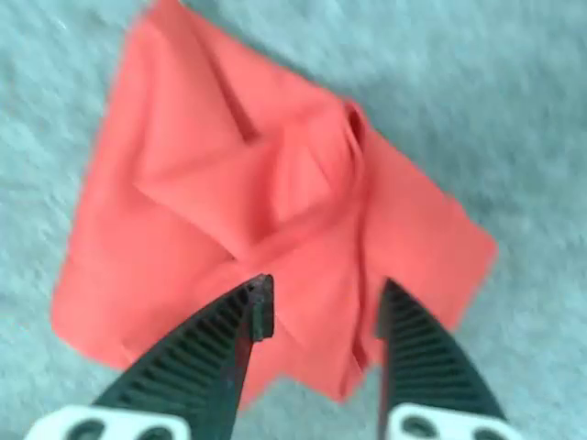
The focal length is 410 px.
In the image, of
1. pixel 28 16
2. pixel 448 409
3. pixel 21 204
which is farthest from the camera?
pixel 21 204

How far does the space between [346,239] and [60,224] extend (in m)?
0.136

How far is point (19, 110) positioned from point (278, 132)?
0.111 metres

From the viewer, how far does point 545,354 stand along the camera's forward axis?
22.9 centimetres

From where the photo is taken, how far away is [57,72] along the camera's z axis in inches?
6.71

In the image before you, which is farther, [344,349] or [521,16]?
[344,349]

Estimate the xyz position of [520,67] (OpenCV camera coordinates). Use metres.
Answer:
(0.089, -0.063, 0.170)

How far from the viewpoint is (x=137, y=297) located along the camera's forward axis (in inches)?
7.14

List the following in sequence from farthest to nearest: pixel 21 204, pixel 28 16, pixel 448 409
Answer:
pixel 21 204, pixel 28 16, pixel 448 409

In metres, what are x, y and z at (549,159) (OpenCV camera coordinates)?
(0.110, -0.027, 0.184)

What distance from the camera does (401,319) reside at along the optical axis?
0.109 metres

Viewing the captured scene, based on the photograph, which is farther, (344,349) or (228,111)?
(344,349)

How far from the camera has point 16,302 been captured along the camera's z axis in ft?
0.706

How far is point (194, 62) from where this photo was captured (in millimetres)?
154

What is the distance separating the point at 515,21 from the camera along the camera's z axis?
16.3cm

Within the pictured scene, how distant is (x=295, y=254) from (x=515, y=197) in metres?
0.105

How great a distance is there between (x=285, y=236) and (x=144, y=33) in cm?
9.4

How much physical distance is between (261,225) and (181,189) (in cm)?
3.6

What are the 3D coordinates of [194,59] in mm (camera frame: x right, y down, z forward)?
(-40, -60, 153)

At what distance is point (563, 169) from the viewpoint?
0.186 m

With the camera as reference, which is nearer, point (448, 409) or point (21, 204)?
point (448, 409)

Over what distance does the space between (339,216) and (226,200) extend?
4.9cm

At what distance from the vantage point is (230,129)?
0.536ft
